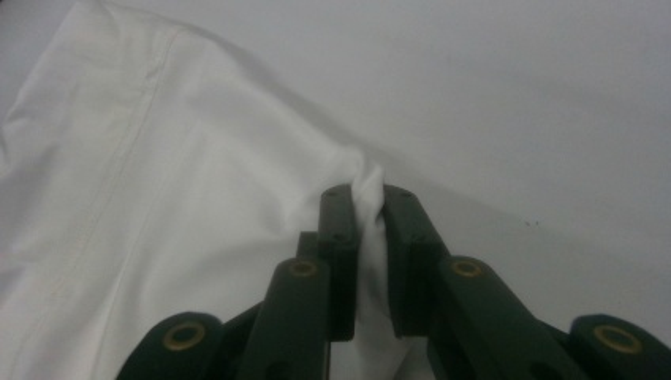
how far away is the point at (152, 43) from the camera in this shot
Tell me briefly. 7.3 inches.
At what distance from the camera does the point at (342, 186) appear? Answer in a sentence. The depth is 4.2 inches.
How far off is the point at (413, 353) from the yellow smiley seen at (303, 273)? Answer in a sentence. I can't find the yellow smiley in this picture.
Point to the garment, then give the depth in inches. (174, 206), 5.5 inches
